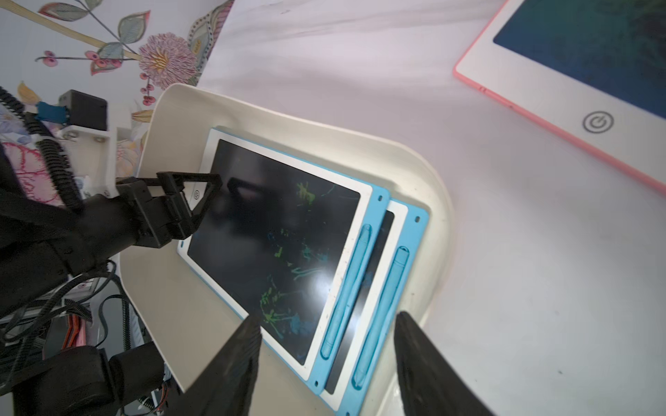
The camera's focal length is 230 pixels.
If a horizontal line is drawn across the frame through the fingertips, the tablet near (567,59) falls above it.
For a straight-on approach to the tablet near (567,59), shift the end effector 15.9 centimeters to the right and 9.6 centimeters up.
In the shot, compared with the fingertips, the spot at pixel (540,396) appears lower.
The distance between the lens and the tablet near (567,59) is 15.3 centimeters.
